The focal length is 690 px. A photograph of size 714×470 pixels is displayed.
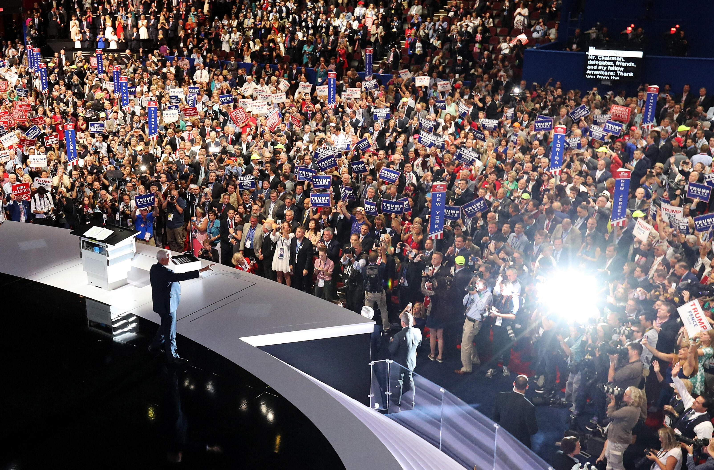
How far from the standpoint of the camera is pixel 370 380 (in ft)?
24.2

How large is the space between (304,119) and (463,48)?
616 cm

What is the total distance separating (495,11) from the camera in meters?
21.8

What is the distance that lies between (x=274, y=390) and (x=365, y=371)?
4.80 ft

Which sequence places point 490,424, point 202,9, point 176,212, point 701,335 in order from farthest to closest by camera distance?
1. point 202,9
2. point 176,212
3. point 701,335
4. point 490,424

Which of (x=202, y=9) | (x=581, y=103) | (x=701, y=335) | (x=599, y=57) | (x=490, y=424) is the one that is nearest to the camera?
(x=490, y=424)

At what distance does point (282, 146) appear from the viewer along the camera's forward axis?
583 inches

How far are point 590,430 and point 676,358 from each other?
4.23ft

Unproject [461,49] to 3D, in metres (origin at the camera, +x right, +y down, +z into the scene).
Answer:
(3.08, -5.47, 20.27)

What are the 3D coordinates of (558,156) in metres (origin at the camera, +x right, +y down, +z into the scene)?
(3.60, -1.41, 12.27)

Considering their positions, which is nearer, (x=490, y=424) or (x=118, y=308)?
(x=490, y=424)

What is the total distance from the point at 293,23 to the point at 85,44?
10050mm

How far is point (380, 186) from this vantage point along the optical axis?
40.8 ft

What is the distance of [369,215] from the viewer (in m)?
11.4

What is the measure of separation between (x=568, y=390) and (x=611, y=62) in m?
13.2

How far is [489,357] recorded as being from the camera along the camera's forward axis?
9320 millimetres

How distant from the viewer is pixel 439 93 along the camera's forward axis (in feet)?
58.7

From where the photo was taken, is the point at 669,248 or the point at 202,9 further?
the point at 202,9

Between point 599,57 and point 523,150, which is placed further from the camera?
point 599,57

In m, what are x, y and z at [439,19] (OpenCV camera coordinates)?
(2.77, -7.25, 23.03)

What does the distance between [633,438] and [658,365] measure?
3.84 ft

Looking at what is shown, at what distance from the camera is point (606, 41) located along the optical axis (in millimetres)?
18797

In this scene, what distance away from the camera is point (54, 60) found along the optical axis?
1077 inches
